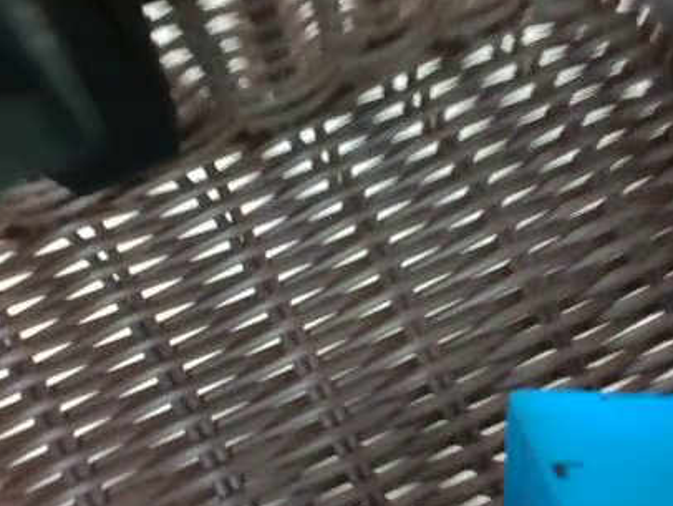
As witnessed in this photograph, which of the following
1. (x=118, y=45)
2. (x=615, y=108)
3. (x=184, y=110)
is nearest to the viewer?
(x=118, y=45)

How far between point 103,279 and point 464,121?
0.331 feet

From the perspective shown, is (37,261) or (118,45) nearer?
(118,45)

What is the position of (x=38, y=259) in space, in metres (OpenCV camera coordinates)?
(-0.074, 0.002, 0.255)

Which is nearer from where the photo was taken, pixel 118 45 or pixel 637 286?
pixel 118 45

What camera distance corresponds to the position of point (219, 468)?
23.5cm

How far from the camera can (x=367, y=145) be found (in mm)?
262

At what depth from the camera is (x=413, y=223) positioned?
256 millimetres

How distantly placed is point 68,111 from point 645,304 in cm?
15.4

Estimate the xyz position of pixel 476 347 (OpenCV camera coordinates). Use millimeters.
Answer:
(34, 23, 245)

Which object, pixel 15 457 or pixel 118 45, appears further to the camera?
pixel 15 457

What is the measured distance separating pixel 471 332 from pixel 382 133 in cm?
5.7

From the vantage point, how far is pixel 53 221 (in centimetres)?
25.7

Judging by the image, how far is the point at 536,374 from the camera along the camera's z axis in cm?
24.3

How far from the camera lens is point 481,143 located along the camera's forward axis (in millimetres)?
264

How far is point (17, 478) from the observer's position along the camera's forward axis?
23.5 centimetres

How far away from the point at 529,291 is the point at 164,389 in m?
0.09

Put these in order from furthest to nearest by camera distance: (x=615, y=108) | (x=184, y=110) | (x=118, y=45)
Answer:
(x=615, y=108)
(x=184, y=110)
(x=118, y=45)

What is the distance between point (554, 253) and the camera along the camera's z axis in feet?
0.83

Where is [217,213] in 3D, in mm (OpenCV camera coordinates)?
(-30, -10, 255)

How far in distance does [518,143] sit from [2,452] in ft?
0.49

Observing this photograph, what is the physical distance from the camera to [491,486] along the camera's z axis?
23.3cm

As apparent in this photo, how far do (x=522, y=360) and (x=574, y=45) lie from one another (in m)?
0.09
